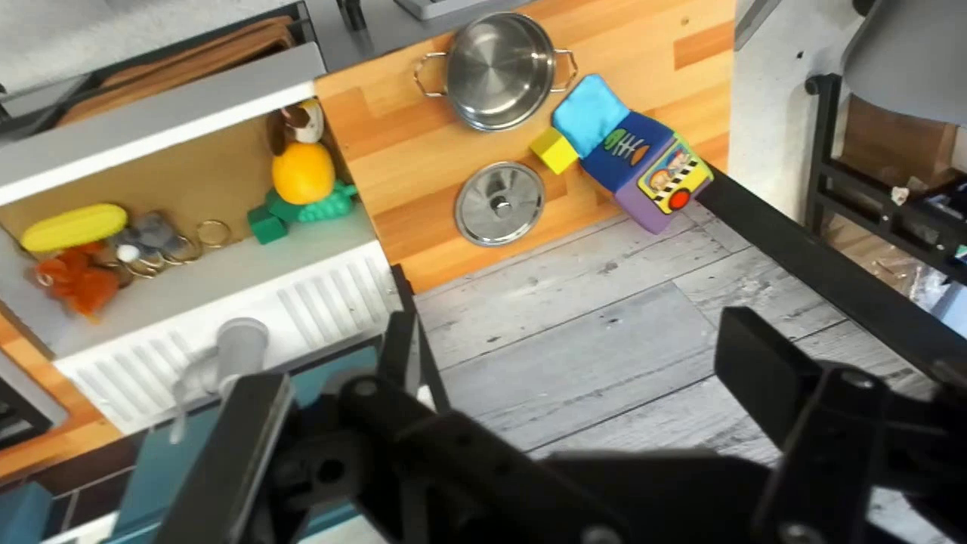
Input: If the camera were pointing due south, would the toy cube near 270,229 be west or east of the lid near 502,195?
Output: East.
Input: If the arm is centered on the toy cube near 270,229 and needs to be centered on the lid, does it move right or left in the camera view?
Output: Right.
